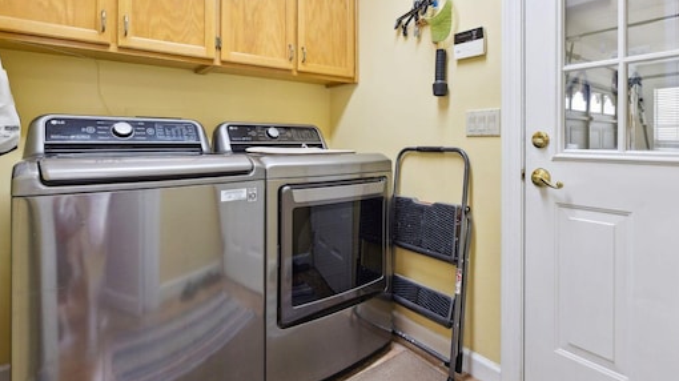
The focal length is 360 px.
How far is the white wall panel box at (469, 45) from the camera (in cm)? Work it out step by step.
Endpoints: (469, 29), (469, 58)
True size ≈ 13.5 cm
Size in pixels = 58 − 29 = 29 px
Distance from the camera = focal length × true size ÷ size in pixels = 360 × 13.5 ÷ 29 = 167.6 cm
